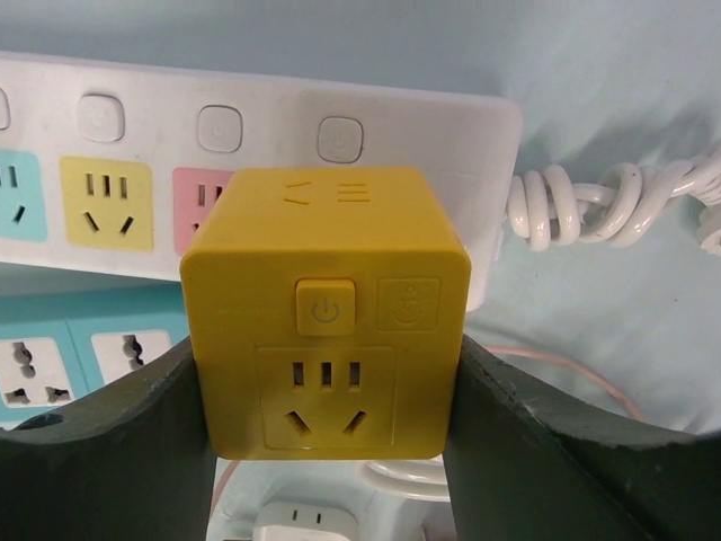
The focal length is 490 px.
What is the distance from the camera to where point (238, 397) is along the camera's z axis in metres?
0.10

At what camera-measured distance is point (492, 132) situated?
168 mm

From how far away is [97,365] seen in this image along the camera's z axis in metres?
0.20

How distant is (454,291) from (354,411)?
0.116 feet

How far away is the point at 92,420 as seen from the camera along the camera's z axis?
0.07 meters

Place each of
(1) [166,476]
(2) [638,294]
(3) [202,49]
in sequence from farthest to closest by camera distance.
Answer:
1. (2) [638,294]
2. (3) [202,49]
3. (1) [166,476]

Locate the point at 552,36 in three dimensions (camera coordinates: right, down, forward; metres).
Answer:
(0.070, -0.085, 0.180)

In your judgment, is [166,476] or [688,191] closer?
[166,476]

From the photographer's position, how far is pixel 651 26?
0.18 metres

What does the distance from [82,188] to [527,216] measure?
165mm

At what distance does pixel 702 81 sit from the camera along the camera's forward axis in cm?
18.6

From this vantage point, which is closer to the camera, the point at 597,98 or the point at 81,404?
the point at 81,404

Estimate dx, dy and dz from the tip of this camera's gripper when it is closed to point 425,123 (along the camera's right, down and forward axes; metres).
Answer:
(0.031, -0.067, 0.015)

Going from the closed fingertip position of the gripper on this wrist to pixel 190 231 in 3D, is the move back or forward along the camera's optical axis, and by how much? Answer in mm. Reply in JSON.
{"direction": "forward", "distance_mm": 26}

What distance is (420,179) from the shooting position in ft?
0.45

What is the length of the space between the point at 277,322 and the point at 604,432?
0.195ft

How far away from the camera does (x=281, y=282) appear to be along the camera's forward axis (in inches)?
3.70

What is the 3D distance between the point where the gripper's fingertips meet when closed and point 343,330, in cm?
5.3

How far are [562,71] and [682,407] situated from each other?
0.17 metres

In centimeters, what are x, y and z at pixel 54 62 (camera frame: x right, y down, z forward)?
(-10.2, -7.0, 15.5)

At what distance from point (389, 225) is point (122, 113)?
113 millimetres

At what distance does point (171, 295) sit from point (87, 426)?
0.455 feet

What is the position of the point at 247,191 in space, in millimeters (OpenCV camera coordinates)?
(-29, -20, 123)

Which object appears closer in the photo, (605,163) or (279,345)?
(279,345)

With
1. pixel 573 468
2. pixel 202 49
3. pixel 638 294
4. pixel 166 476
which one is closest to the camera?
pixel 573 468

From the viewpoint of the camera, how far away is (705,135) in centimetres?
19.3

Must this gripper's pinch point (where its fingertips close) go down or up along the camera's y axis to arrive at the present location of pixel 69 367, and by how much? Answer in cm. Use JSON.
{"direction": "down", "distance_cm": 2.3}
